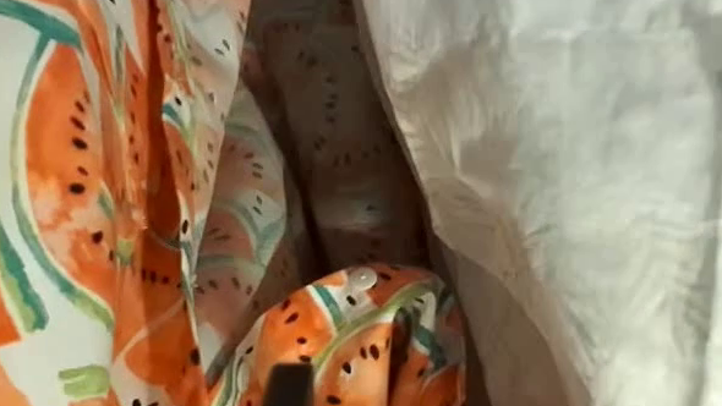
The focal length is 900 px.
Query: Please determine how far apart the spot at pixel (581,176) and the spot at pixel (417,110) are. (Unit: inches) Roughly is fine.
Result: About 3 in apart.
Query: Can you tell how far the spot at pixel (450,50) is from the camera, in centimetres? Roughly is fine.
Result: I'd estimate 31 cm.
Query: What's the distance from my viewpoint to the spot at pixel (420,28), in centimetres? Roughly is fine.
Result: The depth is 32 cm.
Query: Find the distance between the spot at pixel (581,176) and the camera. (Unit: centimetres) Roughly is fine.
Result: About 28 cm from the camera.
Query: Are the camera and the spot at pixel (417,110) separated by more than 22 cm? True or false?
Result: true
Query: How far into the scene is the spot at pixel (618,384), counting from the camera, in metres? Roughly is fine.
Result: That's 0.27 m.
